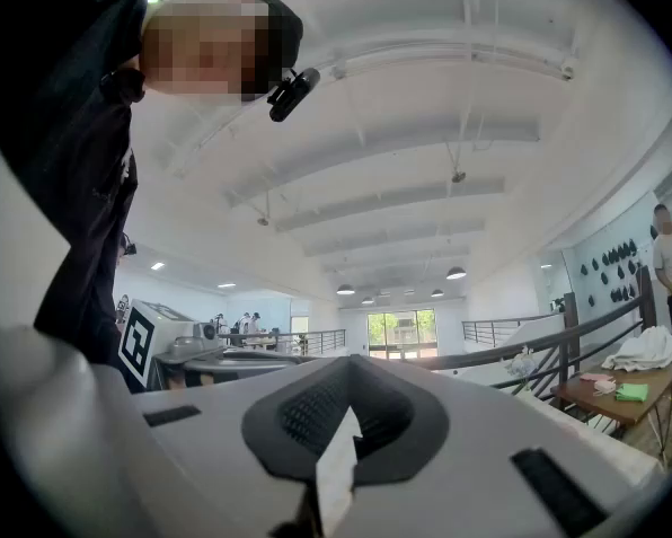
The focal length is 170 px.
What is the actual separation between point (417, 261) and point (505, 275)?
8.999ft

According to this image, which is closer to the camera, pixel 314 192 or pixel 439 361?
pixel 439 361

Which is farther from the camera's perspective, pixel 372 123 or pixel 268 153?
pixel 268 153

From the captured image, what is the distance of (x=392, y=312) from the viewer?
6.327 metres

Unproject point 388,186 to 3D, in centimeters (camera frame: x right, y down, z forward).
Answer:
(101.9, -164.3, 311.1)

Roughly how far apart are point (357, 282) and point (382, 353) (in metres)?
3.026

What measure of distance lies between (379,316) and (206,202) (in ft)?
21.169

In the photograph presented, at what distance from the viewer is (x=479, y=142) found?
1611mm

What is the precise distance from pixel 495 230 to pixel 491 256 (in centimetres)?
77.2

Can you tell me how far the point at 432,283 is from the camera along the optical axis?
6093 mm

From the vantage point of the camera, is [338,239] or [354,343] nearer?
[338,239]

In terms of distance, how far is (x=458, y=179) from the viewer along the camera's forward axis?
174.2cm

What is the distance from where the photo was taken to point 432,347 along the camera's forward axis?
5623 mm

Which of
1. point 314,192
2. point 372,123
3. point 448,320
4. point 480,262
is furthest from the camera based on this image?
point 448,320

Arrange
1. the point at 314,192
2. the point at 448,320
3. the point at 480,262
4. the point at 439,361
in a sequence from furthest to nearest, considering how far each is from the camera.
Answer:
the point at 448,320
the point at 480,262
the point at 314,192
the point at 439,361

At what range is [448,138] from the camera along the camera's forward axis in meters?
1.796

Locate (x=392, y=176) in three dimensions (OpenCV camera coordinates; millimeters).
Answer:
(1032, -1727, 2850)

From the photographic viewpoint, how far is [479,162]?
2.129m

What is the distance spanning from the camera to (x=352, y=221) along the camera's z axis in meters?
4.209

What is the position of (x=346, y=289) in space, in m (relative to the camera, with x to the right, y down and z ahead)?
(0.299, 0.572, 4.761)

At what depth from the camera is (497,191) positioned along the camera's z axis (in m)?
2.511

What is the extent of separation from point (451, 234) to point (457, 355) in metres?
4.213

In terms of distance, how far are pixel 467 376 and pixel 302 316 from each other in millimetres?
5057
